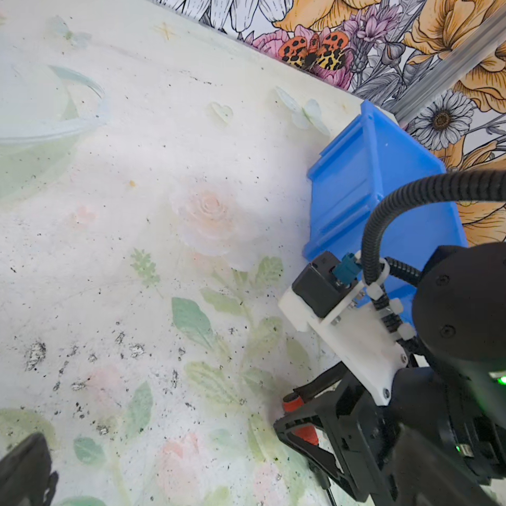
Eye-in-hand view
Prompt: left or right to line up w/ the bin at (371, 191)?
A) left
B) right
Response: B

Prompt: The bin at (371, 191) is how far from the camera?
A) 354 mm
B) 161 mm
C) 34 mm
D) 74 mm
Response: A

